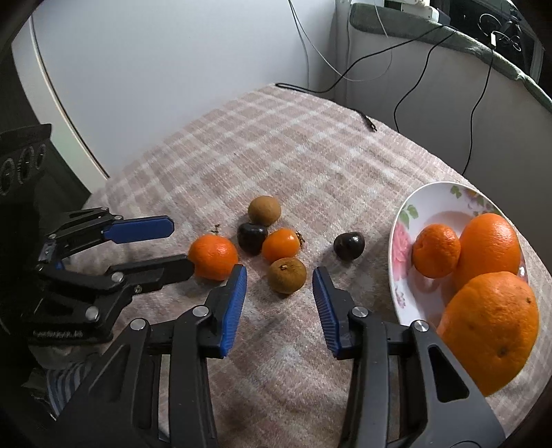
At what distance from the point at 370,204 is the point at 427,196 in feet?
0.18

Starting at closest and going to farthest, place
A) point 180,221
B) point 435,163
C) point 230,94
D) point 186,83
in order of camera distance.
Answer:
1. point 180,221
2. point 435,163
3. point 186,83
4. point 230,94

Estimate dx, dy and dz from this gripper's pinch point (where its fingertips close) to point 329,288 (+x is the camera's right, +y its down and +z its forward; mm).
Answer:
(24, -3, -34)

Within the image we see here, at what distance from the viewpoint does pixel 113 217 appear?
5.27 inches

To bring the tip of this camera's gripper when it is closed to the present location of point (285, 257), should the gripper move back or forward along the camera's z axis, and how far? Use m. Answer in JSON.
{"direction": "forward", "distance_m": 0.019}

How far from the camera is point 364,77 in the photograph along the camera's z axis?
1.421ft

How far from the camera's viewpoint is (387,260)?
15.5 cm

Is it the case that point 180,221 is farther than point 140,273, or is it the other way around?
point 180,221

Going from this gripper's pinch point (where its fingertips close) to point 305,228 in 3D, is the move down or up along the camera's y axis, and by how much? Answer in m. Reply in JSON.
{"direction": "up", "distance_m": 0.027}

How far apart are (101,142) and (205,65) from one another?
21.4 centimetres

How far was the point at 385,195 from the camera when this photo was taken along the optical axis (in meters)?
0.19

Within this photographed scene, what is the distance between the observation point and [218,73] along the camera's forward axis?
305mm

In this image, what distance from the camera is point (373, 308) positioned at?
5.33 inches

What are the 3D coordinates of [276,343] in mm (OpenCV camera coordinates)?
(0, 86, 128)

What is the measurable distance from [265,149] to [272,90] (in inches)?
7.10

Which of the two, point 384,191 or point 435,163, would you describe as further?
point 435,163

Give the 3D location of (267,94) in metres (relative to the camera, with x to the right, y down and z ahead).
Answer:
(-0.017, -0.220, 0.334)

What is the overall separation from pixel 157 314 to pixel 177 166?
17.7cm

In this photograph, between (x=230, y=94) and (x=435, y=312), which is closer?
(x=435, y=312)

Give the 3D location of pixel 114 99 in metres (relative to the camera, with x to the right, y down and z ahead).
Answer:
(-0.242, -0.177, 0.209)

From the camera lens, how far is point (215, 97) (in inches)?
13.14

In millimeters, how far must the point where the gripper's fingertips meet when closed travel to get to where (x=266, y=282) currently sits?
29

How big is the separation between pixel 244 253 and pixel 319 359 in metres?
0.10

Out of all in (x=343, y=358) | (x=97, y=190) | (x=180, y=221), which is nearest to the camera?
(x=343, y=358)

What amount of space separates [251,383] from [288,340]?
0.04 metres

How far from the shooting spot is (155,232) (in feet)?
0.49

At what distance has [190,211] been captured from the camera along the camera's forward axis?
0.651 ft
